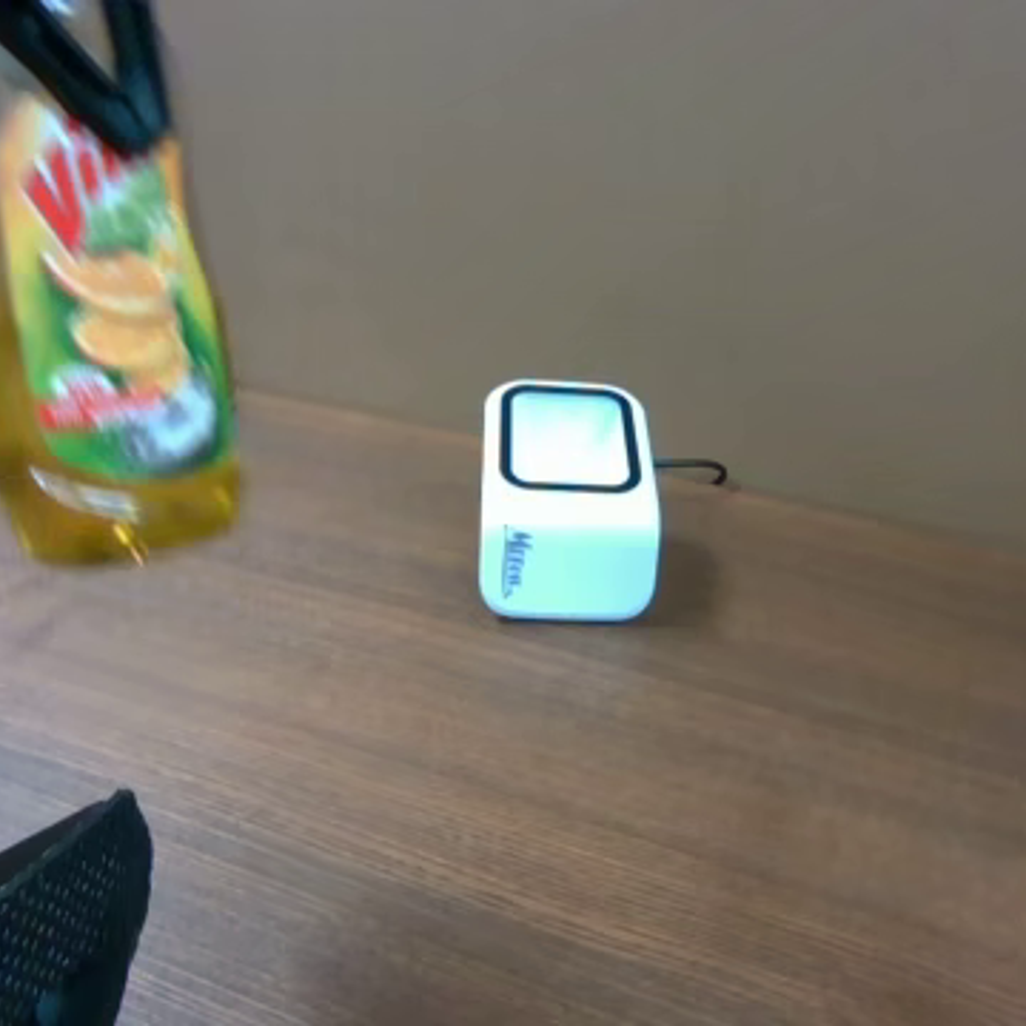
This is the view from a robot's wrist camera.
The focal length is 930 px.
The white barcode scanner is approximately 9 cm in width.
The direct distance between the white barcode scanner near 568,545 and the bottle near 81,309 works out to 28 cm.
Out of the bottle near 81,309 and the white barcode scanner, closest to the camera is the bottle.
